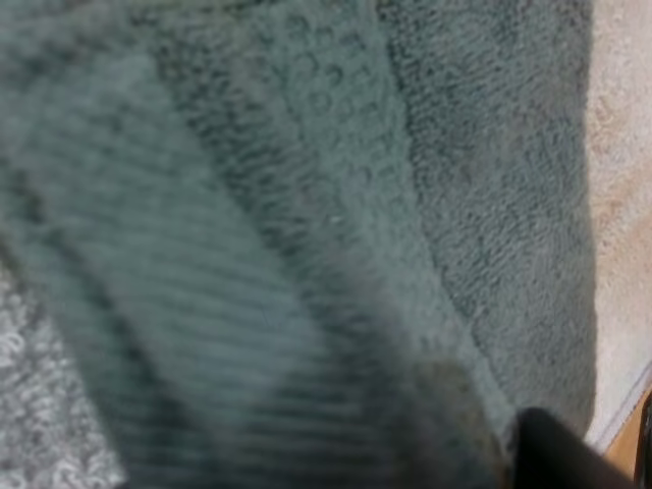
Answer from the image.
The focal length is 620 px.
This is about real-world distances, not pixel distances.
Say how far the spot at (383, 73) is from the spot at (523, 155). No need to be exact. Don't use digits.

six centimetres

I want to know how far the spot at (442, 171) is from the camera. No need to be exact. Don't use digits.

fourteen centimetres

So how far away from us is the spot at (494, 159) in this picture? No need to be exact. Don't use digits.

fifteen centimetres

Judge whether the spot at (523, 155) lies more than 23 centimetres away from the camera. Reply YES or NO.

NO

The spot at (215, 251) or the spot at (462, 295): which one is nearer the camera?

the spot at (215, 251)

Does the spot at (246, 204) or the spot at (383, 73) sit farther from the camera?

the spot at (383, 73)

